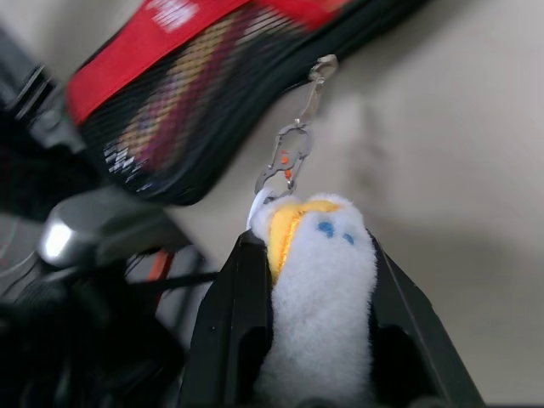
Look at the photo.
Q1. How far back from the lens is the point at x=448, y=31?
Options: 13.3 cm | 29.1 cm
A1. 13.3 cm

Q2. What distance is there between the point at x=405, y=52 and the small white plush toy at x=316, y=281?
Options: 91.0 cm | 11.7 cm | 45.9 cm | 23.1 cm
A2. 11.7 cm

Q3. Looking at this photo, what's the depth of the small white plush toy at x=316, y=281?
Options: 9.4 cm | 3.1 cm | 4.5 cm | 6.5 cm
A3. 6.5 cm

Q4. Give me the depth of the point at x=390, y=260.
Options: 12.5 cm | 7.4 cm | 21.2 cm | 4.3 cm
A4. 7.4 cm

Q5. Estimate the true distance between the point at x=250, y=290 and the point at x=448, y=31.
Options: 13.4 cm | 2.9 cm | 6.2 cm
A5. 13.4 cm

Q6. Depth of the point at x=405, y=52 from the viewer?
Options: 19.3 cm | 13.7 cm | 9.7 cm | 27.3 cm
A6. 13.7 cm

